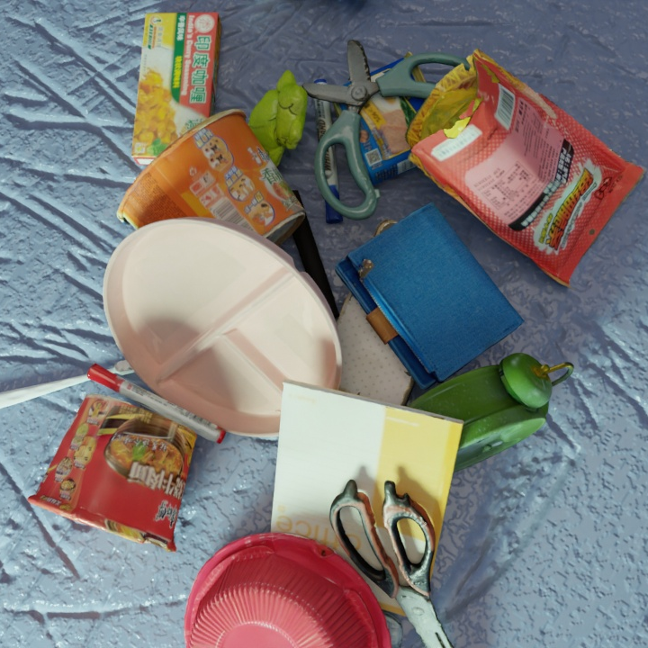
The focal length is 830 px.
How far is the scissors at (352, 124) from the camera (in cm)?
74.1
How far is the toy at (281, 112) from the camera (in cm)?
78.6
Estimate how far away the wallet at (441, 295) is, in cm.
69.9
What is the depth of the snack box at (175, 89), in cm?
84.1
